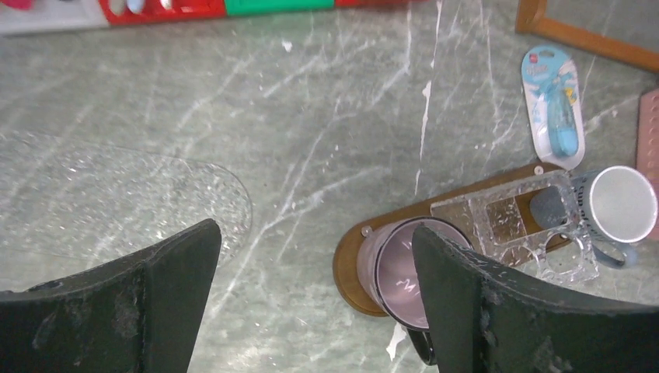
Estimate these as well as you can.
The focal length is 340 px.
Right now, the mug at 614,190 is 0.334 meters from the gripper tips.
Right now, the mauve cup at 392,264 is 0.212 meters from the gripper tips.
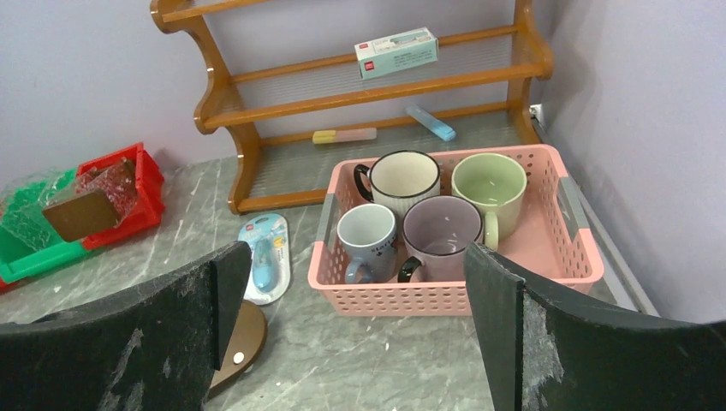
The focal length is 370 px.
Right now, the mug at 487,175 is 0.372 meters from the gripper tips.
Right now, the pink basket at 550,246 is 0.396 meters from the gripper tips.
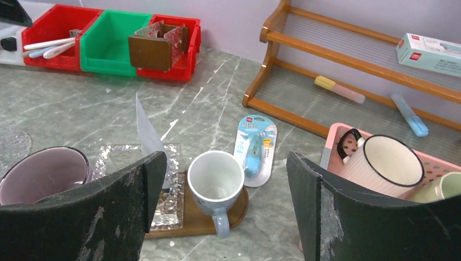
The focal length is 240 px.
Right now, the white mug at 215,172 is 0.181 meters from the gripper tips.
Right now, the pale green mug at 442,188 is 0.383 meters from the gripper tips.
